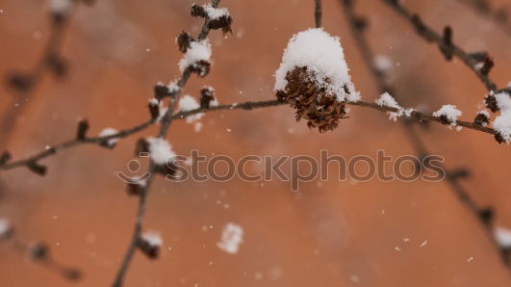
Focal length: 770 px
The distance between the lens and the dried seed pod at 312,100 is 9 inches.
